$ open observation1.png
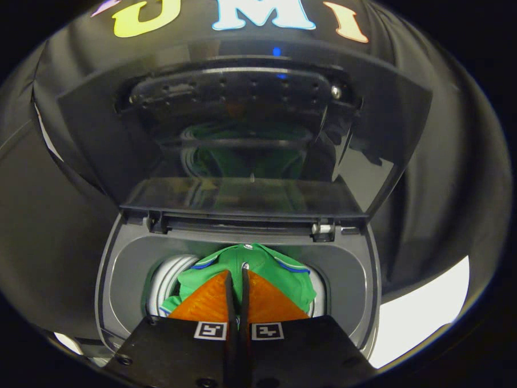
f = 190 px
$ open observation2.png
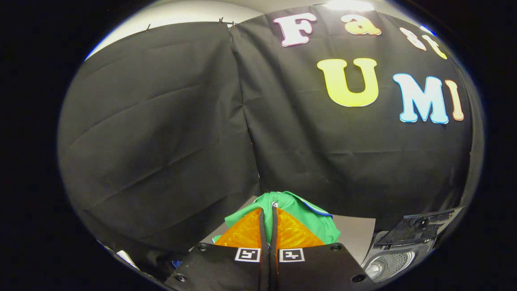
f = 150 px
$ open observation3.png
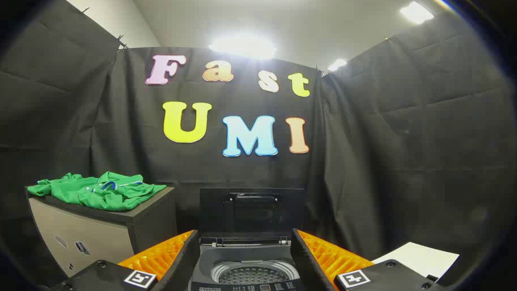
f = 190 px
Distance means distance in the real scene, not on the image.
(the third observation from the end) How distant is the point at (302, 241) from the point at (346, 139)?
As the crow flies, the point at (346, 139) to the point at (302, 241) is 0.148 m.
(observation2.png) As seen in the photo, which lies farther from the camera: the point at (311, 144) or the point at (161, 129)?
Comparing the point at (311, 144) with the point at (161, 129), the object at greater depth is the point at (311, 144).
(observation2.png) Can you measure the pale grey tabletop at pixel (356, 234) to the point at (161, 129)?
The vector from the pale grey tabletop at pixel (356, 234) to the point at (161, 129) has a length of 0.834 m.
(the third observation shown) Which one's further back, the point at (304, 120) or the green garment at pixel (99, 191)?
Of the point at (304, 120) and the green garment at pixel (99, 191), the one farther from the camera is the point at (304, 120).
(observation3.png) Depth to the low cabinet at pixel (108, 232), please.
In camera coordinates, the low cabinet at pixel (108, 232) has a depth of 0.223 m.
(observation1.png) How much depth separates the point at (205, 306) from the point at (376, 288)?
Compared with the point at (205, 306), the point at (376, 288) is farther from the lens by 0.082 m.
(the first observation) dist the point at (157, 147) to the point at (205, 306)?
The straight-line distance between the point at (157, 147) and the point at (205, 306) is 0.158 m.
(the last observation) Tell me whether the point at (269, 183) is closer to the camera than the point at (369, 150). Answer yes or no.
no
